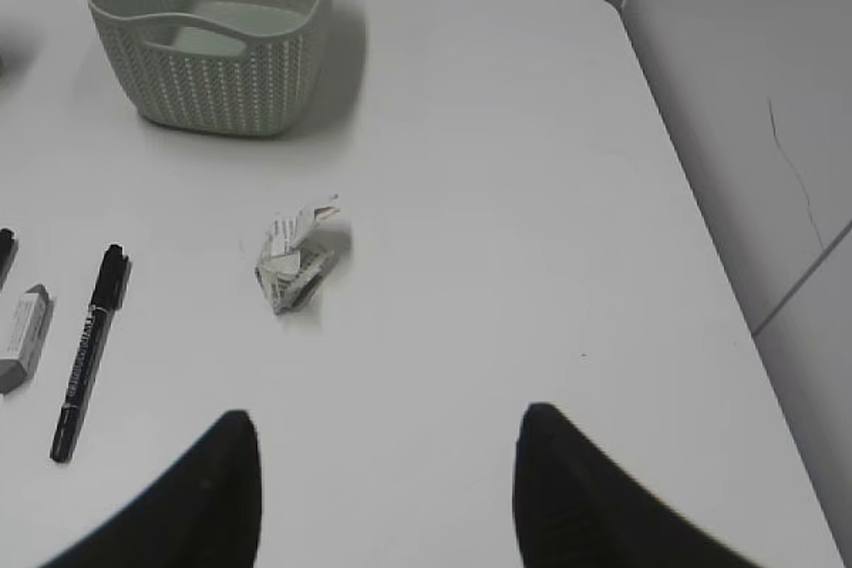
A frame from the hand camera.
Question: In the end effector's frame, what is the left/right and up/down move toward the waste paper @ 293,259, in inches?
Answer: left 2.2 / down 2.9

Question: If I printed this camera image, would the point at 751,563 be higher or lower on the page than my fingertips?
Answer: lower

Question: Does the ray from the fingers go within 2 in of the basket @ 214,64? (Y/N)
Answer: N

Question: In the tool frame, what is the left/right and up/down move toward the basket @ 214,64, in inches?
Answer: left 4.2 / up 1.3

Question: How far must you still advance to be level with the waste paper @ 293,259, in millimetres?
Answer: 305

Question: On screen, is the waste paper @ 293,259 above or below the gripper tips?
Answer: above

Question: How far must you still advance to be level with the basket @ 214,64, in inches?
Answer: 14.7

